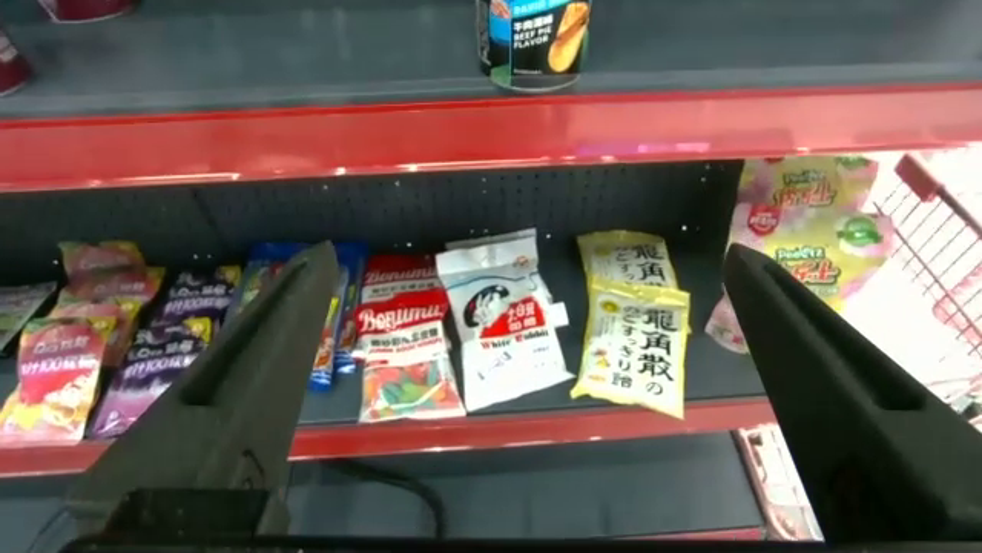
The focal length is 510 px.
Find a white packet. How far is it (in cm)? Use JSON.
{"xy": [488, 274], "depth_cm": 68.5}
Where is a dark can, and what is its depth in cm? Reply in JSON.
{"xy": [537, 28], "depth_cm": 27.2}
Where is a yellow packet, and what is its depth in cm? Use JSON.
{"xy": [632, 366], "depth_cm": 62.5}
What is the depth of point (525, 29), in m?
0.274
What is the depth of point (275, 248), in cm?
74.2
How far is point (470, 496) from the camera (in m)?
0.931
